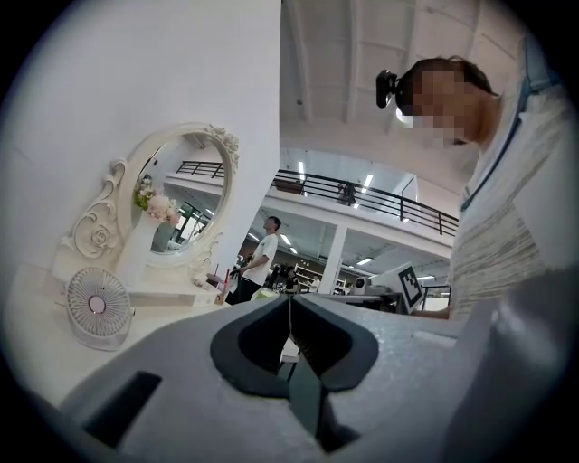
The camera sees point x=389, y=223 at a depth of 262 cm.
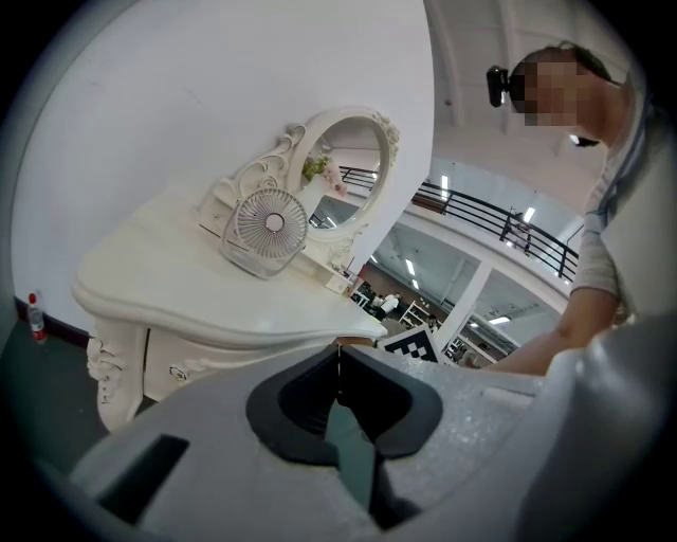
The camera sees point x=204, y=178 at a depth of 34 cm.
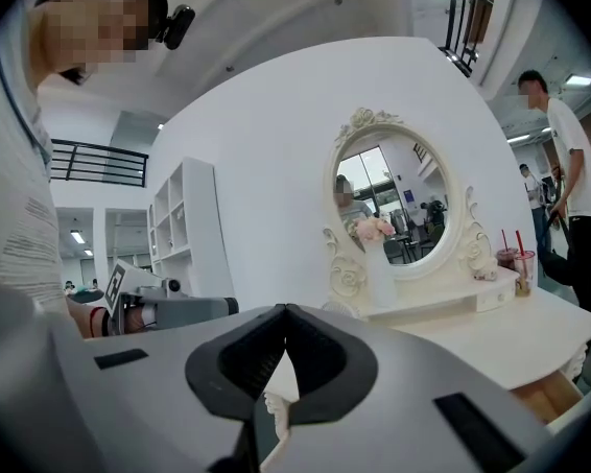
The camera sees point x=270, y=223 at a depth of 84 cm.
